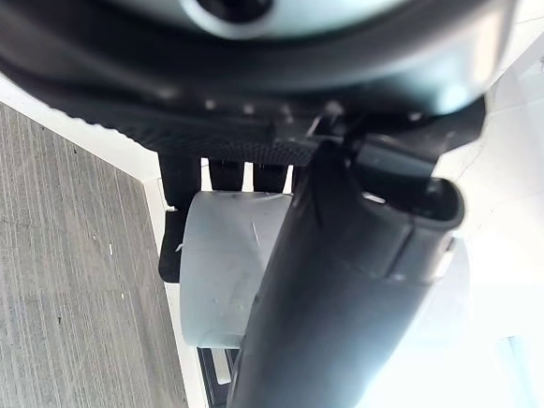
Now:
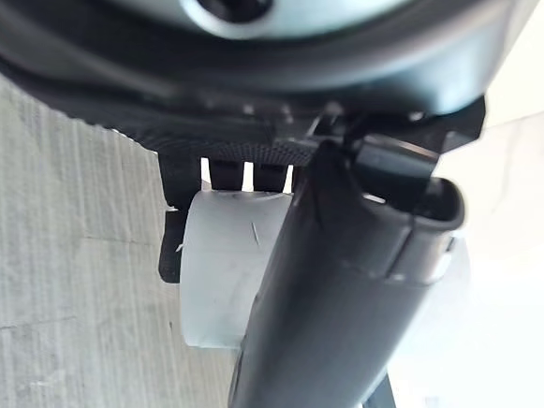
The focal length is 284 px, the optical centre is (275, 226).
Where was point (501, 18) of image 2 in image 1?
on the gripper
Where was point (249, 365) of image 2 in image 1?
on the gripper
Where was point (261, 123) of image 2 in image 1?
on the gripper
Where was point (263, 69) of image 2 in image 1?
on the gripper
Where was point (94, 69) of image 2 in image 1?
on the gripper
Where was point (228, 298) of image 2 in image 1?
moved
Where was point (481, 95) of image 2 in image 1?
on the gripper
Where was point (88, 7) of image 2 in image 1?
on the gripper
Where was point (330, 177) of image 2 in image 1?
on the gripper
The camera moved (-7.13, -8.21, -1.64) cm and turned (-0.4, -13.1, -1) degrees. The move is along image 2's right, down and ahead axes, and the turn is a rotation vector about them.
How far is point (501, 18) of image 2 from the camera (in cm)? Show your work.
Same point in image 1: it moves with the camera, so can't triangulate
Depth ≈ 4.1 cm
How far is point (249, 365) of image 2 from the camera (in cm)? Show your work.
Same point in image 1: it moves with the camera, so can't triangulate
Depth ≈ 7.0 cm
